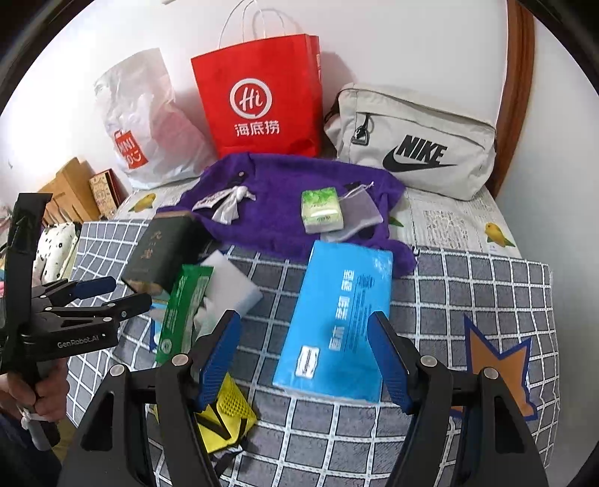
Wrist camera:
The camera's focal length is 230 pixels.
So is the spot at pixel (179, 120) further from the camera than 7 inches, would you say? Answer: yes
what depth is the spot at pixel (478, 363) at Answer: Somewhere near 7.5 inches.
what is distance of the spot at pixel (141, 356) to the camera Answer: The camera is 8.7 inches from the spot at pixel (141, 356).
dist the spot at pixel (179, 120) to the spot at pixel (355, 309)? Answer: About 19.3 inches, straight-line.
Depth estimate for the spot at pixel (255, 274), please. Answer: It's roughly 11.6 inches from the lens.
